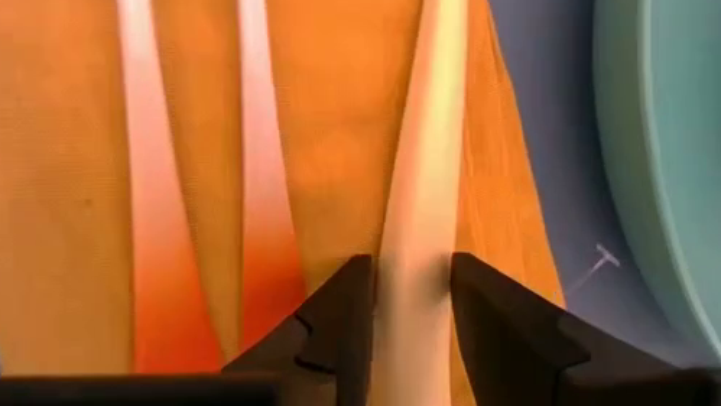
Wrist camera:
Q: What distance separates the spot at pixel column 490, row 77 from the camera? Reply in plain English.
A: Close to 4.8 in.
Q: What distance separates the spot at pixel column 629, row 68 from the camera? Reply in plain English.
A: Close to 4.5 in.
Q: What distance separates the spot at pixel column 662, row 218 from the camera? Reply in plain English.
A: Close to 4.6 in.
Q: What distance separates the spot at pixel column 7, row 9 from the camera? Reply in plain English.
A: Close to 3.3 in.
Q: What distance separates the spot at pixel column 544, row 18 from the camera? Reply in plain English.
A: Close to 5.1 in.
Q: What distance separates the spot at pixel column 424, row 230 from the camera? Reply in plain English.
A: Close to 4.2 in.
